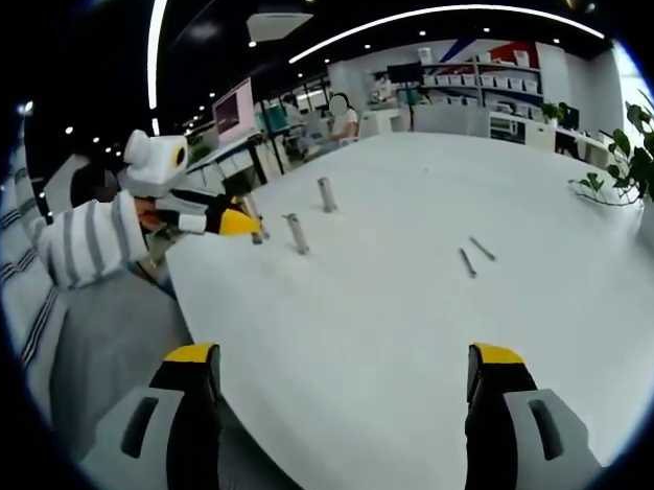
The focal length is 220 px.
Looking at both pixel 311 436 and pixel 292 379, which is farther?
pixel 292 379

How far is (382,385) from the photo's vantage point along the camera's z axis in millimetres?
147

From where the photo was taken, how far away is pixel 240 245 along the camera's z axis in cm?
40.2

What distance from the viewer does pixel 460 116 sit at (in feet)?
2.62

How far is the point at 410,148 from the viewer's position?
0.69 m

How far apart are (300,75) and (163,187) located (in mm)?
6671

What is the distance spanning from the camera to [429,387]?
0.436ft

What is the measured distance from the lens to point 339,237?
0.34m

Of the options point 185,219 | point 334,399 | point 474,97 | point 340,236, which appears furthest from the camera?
point 474,97

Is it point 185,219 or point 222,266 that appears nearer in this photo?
point 185,219

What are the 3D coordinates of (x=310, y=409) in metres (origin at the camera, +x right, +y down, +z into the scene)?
(-0.015, 0.133, 0.144)

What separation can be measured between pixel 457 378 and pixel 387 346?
0.07 m

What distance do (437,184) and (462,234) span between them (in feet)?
0.62

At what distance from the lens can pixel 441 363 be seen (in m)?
0.15

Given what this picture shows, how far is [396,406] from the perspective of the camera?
0.422 ft

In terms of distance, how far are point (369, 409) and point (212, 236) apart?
1.587 ft

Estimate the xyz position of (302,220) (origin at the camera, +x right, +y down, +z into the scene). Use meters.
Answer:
(-0.047, -0.046, 0.416)

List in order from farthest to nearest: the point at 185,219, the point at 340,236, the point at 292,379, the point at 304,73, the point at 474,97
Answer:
the point at 304,73, the point at 474,97, the point at 340,236, the point at 185,219, the point at 292,379

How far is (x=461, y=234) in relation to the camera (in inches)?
10.55

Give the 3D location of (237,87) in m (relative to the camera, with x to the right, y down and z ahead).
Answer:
(-0.372, -0.642, 0.676)

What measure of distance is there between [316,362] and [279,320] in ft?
0.23

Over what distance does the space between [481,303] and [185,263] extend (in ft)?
1.71

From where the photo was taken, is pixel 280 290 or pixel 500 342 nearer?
pixel 500 342
